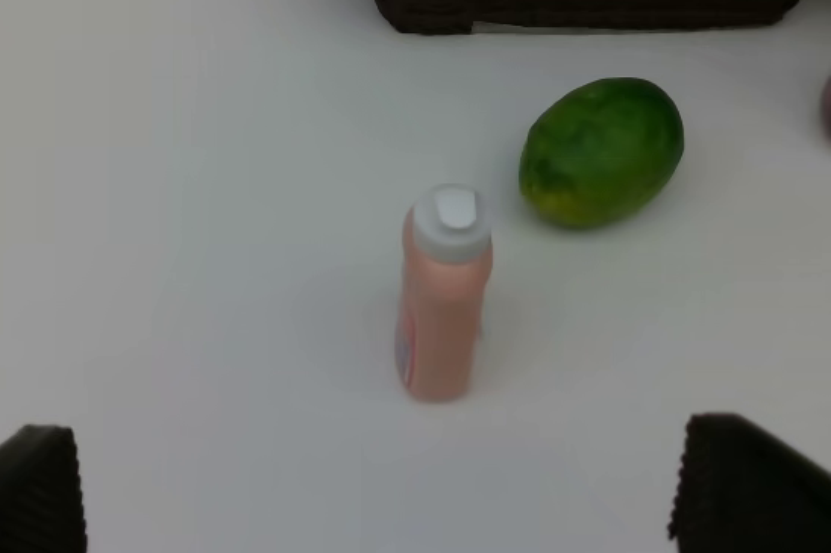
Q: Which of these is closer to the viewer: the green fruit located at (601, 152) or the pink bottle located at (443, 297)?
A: The pink bottle is closest.
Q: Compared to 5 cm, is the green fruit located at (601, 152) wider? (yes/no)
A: yes
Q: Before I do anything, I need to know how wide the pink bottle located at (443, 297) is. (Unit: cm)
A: My estimate is 3 cm.
